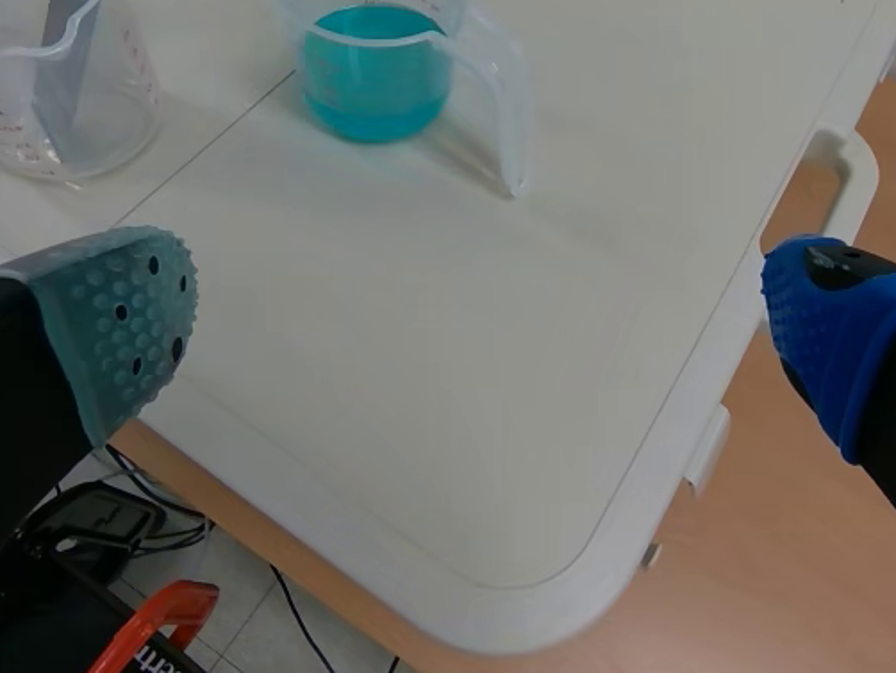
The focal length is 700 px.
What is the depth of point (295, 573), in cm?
27.7
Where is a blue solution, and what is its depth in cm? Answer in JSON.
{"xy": [373, 93], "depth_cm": 33.0}
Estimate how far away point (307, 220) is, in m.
0.343
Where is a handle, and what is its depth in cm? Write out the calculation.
Pixel: (848, 156)
Endpoints: (835, 131), (857, 233)
Apparent span = √((857 - 835)² + (233 - 131)²) = 104 px
Real span ≈ 6.3 cm
Distance = focal length · real span / apparent span = 700 · 6.3 / 104 = 42.4 cm
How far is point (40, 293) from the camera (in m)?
0.082
